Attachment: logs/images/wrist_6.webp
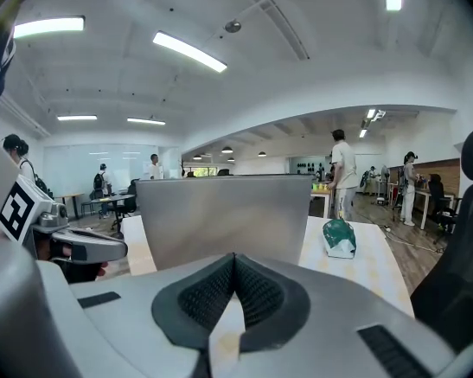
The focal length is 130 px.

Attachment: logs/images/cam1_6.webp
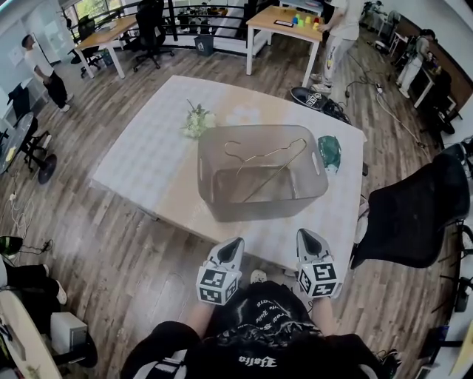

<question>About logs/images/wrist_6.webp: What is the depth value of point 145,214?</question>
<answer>Point 145,214 sits 0.25 metres from the camera.</answer>
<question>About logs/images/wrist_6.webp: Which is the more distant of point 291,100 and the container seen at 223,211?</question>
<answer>Depth comparison of point 291,100 and the container seen at 223,211: the farther is point 291,100.</answer>
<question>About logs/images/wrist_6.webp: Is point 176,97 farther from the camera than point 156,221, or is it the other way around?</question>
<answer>Of point 176,97 and point 156,221, the one sitting further away is point 176,97.</answer>
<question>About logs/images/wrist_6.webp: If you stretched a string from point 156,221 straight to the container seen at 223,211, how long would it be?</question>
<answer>The distance of point 156,221 from the container seen at 223,211 is about 0.16 metres.</answer>
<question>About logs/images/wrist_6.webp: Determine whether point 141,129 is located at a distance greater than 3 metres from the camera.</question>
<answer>yes</answer>
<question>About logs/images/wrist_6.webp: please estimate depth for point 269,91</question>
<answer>Point 269,91 is at a depth of 2.76 metres.</answer>
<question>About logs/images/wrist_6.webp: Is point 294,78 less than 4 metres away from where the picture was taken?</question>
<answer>yes</answer>
